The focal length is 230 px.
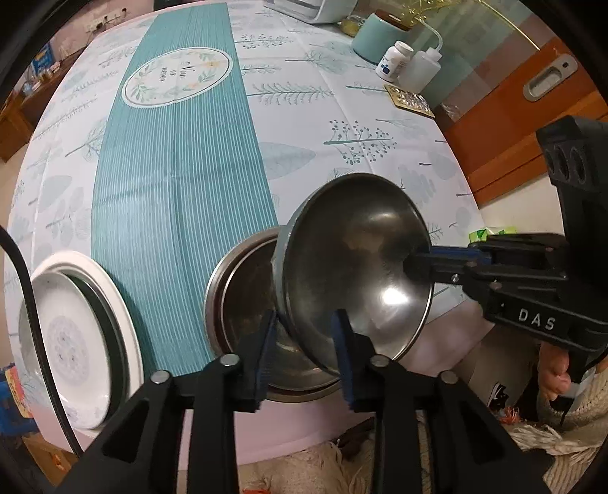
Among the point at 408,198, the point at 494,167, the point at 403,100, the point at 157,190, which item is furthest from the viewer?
the point at 403,100

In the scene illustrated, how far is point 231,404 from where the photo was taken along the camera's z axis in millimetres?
63

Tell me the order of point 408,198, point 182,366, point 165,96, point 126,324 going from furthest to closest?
point 165,96
point 182,366
point 126,324
point 408,198

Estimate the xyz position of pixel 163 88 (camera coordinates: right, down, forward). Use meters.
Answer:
(-0.224, -0.272, 0.251)

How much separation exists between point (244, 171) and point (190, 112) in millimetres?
135

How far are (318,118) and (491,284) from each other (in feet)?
1.021

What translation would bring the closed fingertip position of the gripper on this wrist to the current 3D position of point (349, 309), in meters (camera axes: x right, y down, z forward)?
(0.030, -0.002, 0.015)

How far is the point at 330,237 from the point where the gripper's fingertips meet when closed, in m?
0.050

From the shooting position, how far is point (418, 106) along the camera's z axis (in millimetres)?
367

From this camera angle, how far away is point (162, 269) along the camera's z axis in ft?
0.688

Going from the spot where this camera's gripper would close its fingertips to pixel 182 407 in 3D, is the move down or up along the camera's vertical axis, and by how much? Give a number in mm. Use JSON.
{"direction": "down", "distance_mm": 20}

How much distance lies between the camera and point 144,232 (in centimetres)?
21.1

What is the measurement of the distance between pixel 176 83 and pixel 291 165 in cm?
25.5

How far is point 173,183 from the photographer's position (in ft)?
0.752

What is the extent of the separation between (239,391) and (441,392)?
68 millimetres

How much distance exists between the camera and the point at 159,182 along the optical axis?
8.87 inches

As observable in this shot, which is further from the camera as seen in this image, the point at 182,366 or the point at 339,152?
the point at 339,152

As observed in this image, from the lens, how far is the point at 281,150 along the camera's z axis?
27.1cm

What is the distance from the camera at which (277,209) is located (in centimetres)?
25.3

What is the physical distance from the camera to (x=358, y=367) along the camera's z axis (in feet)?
0.250

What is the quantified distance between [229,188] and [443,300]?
12.42 inches

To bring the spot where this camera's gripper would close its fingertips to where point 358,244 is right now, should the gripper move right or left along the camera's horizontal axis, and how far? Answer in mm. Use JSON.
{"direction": "right", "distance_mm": 36}

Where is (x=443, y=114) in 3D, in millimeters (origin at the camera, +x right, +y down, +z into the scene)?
(333, -339, 404)

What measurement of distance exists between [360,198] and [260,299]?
0.364 feet

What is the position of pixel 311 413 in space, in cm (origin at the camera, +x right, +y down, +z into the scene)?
(1.0, 17.0, 21.4)

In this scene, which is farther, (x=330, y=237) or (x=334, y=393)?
(x=334, y=393)

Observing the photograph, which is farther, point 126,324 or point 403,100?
point 403,100
